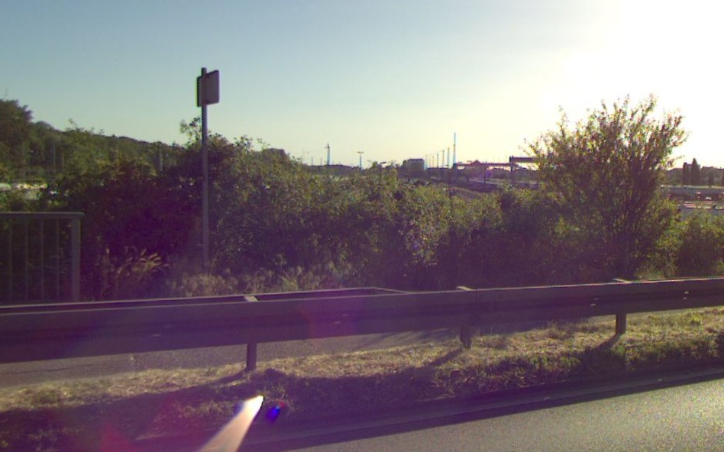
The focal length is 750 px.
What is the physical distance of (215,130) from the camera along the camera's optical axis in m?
10.1

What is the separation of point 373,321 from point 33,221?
4598mm

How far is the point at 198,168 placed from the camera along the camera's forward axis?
9.89 m

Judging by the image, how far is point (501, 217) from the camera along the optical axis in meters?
11.5

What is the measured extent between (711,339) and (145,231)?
634 cm

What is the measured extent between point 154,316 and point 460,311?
2.49 meters

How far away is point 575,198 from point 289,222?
17.6 feet

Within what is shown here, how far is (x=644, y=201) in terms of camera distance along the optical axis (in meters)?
12.7

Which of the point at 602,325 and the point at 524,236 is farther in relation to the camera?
the point at 524,236

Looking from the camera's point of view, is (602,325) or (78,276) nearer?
(602,325)

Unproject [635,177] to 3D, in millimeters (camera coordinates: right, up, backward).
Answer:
(4741, 801, -12589)

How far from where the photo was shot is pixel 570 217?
13.4m

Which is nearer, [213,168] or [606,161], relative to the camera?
[213,168]

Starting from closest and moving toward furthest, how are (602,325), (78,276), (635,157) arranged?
(602,325) < (78,276) < (635,157)

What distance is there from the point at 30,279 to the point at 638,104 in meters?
9.88

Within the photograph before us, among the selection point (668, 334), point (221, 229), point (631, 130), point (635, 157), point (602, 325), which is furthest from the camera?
point (631, 130)

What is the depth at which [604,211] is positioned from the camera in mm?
12546

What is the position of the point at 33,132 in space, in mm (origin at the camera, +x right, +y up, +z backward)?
(-5808, 1614, -14158)

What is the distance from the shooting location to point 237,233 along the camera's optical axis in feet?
31.8

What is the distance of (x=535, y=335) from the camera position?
7.15 m

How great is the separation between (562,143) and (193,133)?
6.12 metres

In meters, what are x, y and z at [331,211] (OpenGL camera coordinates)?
(-0.41, 0.21, -10.99)

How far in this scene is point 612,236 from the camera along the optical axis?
39.6ft
